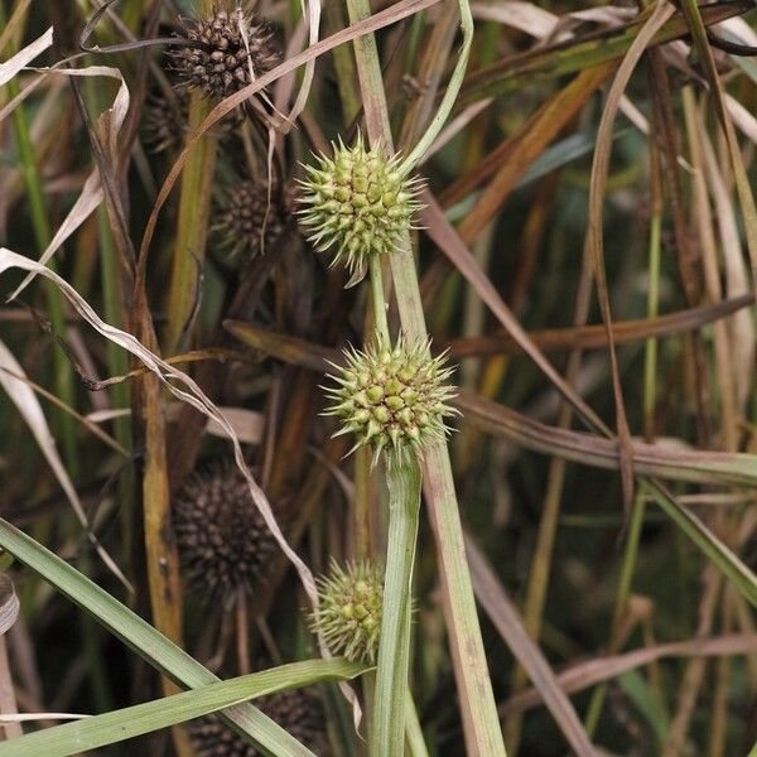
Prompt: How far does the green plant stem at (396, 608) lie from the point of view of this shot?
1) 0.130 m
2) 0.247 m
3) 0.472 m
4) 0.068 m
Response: 2

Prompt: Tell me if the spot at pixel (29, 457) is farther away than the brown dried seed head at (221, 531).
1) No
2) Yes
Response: 2

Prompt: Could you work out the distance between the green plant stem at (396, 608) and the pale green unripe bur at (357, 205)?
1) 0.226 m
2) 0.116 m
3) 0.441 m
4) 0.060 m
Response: 4

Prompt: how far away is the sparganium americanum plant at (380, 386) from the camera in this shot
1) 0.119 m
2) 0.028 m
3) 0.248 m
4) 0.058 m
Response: 3

